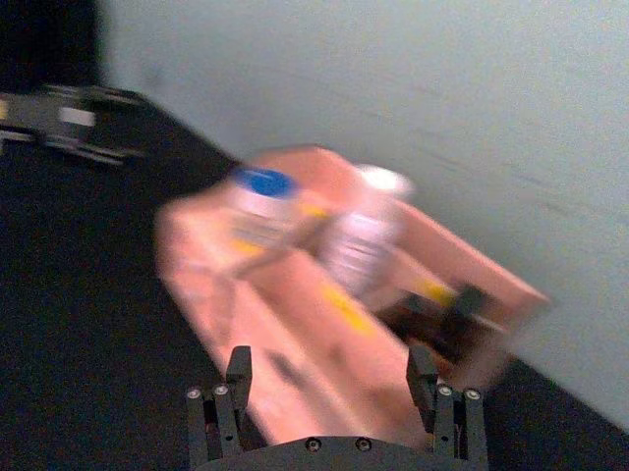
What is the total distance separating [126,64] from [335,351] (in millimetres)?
878

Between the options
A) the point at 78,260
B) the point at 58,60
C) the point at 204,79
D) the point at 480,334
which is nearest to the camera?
the point at 480,334

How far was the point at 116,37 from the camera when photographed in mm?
885

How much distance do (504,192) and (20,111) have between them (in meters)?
0.478

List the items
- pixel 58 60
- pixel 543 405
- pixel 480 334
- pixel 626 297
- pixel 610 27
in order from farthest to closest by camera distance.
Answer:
pixel 58 60 > pixel 543 405 > pixel 626 297 > pixel 610 27 > pixel 480 334

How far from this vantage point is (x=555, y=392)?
392 millimetres

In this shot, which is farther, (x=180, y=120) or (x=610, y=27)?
(x=180, y=120)

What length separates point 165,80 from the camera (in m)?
0.790

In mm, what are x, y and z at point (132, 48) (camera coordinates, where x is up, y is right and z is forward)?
(414, -397, 847)

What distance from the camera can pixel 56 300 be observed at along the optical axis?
14.46 inches

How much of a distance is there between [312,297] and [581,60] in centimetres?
29.8

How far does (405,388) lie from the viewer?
0.264 m

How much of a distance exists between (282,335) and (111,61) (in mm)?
957

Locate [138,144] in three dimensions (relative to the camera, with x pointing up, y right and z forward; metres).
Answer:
(0.157, -0.299, 0.661)

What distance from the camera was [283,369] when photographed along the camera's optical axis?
10.86 inches

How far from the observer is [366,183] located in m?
0.271

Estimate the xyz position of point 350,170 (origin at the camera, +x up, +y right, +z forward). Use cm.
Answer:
(7.1, 4.1, 41.8)

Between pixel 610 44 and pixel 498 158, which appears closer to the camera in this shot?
pixel 610 44

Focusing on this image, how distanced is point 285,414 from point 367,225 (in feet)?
0.505

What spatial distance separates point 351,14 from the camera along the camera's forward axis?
451 millimetres

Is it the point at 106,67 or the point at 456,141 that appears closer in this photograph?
the point at 456,141

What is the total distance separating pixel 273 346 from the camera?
0.918ft

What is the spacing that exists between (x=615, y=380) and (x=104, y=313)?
0.497 m
